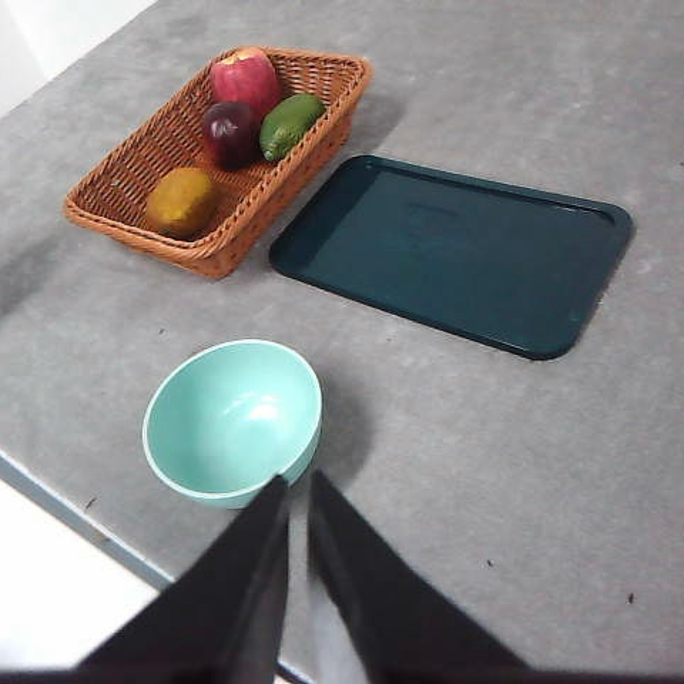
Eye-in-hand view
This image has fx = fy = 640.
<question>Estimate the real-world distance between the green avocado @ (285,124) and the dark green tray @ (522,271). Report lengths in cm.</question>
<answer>They're about 25.8 cm apart.</answer>
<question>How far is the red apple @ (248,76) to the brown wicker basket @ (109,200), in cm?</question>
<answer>It's about 18.7 cm.</answer>
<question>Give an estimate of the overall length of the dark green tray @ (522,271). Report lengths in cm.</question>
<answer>Around 26.7 cm long.</answer>
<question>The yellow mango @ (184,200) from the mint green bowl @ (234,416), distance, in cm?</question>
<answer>21.8 cm or so.</answer>
